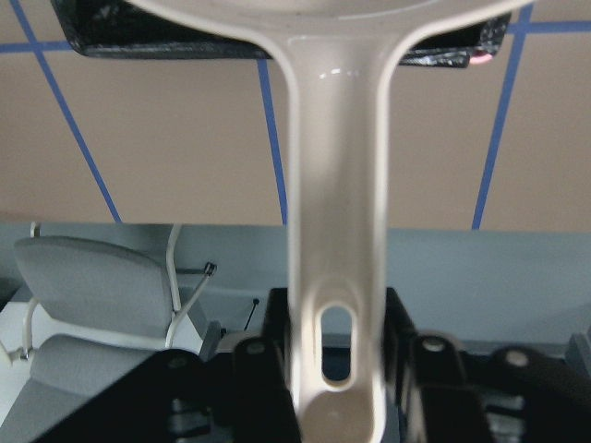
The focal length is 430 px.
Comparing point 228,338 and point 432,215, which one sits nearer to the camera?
point 228,338

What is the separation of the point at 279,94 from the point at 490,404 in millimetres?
355

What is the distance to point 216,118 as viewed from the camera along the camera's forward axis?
43.3 cm

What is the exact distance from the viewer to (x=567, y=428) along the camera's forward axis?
0.09 meters

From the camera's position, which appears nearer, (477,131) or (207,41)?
(207,41)

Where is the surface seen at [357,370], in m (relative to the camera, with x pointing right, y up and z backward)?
(0.020, -0.053, -0.149)

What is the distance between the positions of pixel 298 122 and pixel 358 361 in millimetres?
86

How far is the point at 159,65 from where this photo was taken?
0.42 metres

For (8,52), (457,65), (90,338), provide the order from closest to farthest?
1. (457,65)
2. (8,52)
3. (90,338)

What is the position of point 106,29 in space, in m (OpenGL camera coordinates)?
(-0.135, 0.134, -0.298)

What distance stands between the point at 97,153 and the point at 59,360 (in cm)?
92.7

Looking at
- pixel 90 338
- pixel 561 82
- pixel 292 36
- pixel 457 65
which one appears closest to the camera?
pixel 292 36

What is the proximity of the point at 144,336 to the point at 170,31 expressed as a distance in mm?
1052

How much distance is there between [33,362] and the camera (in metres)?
1.18

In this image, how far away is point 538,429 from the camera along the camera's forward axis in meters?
0.10

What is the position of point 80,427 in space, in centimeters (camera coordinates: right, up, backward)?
(-4.2, -4.0, -8.2)

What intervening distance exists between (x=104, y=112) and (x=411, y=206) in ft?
1.12

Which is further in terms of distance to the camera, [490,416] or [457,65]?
[457,65]

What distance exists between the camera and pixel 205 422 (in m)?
0.10

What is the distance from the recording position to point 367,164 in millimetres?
146

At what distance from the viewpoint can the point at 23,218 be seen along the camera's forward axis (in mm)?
563

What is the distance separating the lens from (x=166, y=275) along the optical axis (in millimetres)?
1081

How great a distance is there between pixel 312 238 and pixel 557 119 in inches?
13.83
